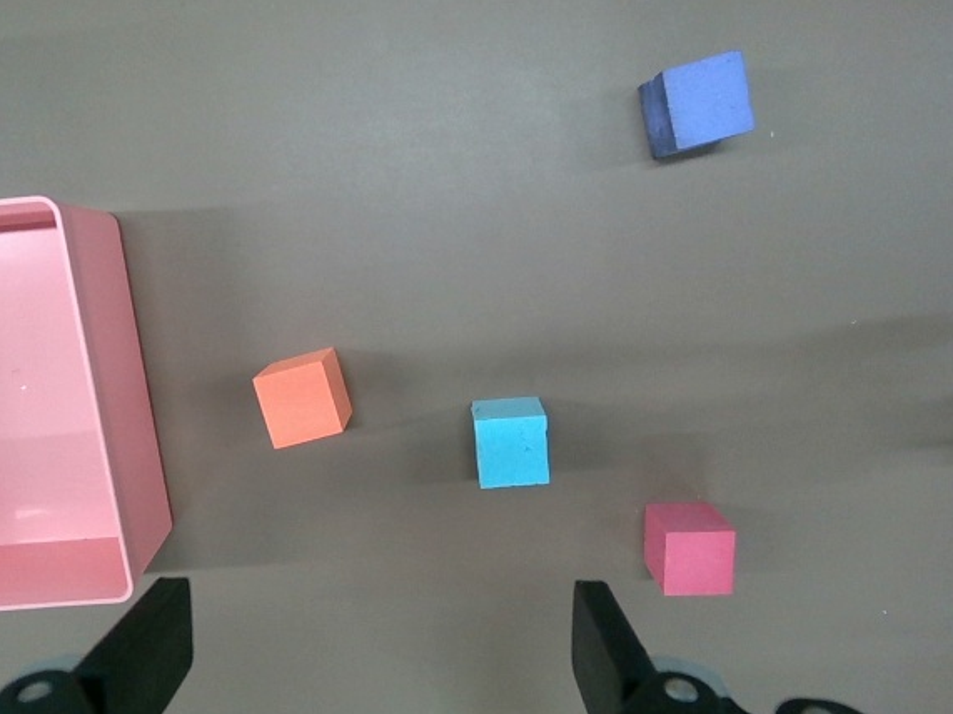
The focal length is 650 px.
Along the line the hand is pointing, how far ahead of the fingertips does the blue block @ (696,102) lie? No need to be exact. Roughly 13 in.
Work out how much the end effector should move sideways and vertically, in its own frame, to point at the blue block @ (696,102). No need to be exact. Right 8 in, up 9 in.
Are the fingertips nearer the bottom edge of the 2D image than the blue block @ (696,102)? Yes.
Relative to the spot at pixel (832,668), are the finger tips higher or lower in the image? Higher.
